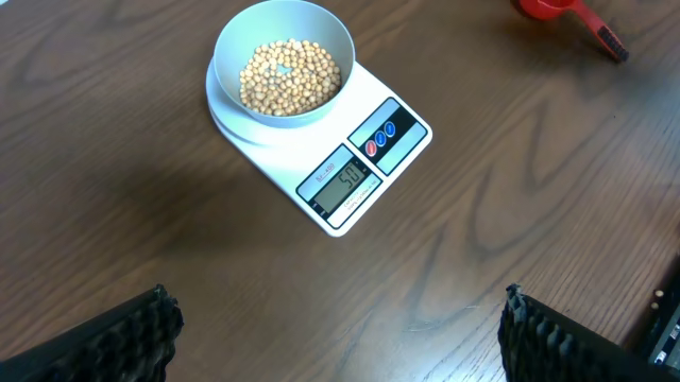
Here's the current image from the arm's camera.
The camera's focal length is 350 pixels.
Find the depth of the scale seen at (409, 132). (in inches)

Around 14.0 inches

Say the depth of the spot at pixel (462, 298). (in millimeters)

Around 328 millimeters

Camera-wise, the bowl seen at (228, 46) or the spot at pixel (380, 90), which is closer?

The bowl seen at (228, 46)

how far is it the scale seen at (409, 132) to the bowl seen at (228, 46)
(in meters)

Around 0.191 meters

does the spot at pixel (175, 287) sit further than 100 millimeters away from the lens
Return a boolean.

True

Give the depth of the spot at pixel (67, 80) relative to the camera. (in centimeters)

Around 37.0 centimeters

